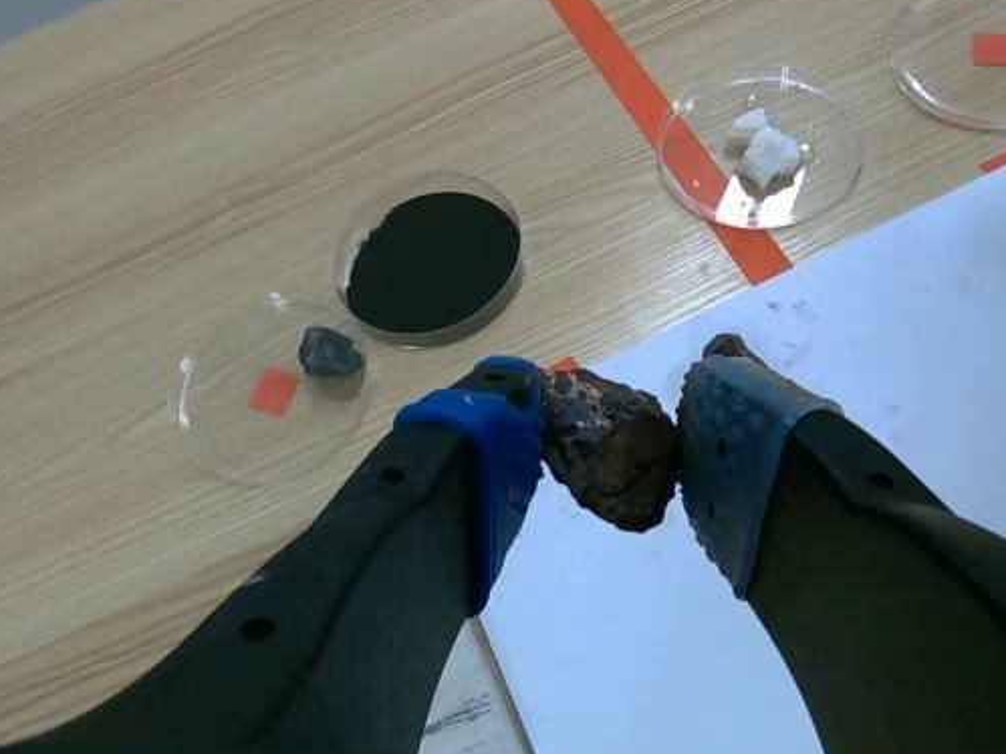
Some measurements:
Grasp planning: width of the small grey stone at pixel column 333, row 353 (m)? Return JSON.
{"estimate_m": 0.026}
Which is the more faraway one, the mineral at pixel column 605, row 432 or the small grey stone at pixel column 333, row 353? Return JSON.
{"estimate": "small grey stone"}
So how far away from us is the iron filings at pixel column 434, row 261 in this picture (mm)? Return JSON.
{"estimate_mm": 371}
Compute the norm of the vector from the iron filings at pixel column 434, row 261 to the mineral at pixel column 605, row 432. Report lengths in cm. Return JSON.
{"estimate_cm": 24.6}
